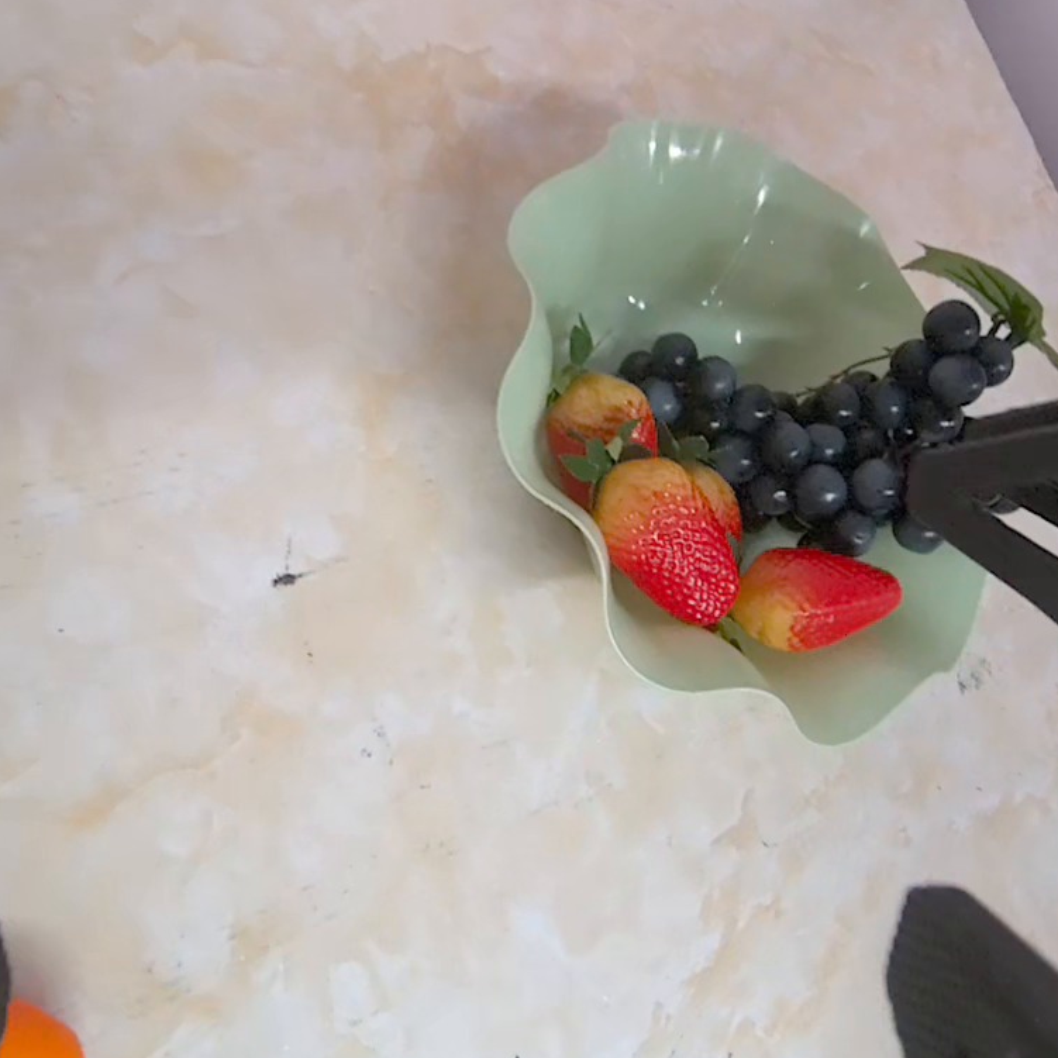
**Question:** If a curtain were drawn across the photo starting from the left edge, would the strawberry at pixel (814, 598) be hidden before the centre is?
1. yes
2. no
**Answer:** 2.

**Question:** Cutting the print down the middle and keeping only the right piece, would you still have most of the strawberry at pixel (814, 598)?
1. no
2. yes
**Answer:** 2.

